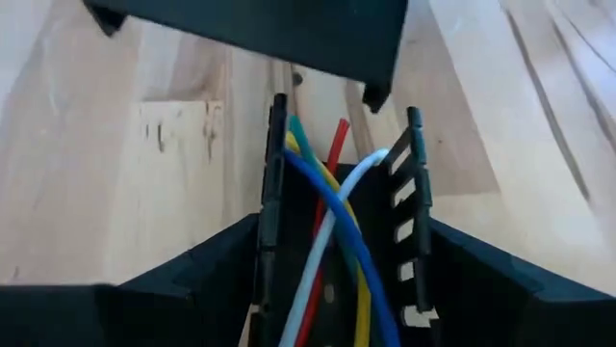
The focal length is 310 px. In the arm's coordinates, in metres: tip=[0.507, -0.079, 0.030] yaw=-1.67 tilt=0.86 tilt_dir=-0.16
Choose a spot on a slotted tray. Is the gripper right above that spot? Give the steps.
Slotted tray: at (414, 222)
Spot straight below the gripper: (337, 235)
Gap right in the image ≈ 0.024 m
Gap up in the image ≈ 0.000 m
Image right, in the arm's axes = (cos(yaw), sin(yaw)) = (cos(-1.67), sin(-1.67)) = (-0.099, -0.995)
Image up, in the arm's axes = (-sin(yaw), cos(yaw)) = (0.995, -0.099)
Move = gap right · image right + gap up · image up = 0.024 · (-0.099, -0.995) + 0.000 · (0.995, -0.099) = (-0.002, -0.024) m
New position = tip + move = (0.507, -0.079) + (-0.002, -0.024) = (0.505, -0.103) m
Distance to move = √((-0.002)² + (-0.024)²) = 0.024 m
Lined up (within 0.02 m)? 0.024 ≥ 0.02, so no
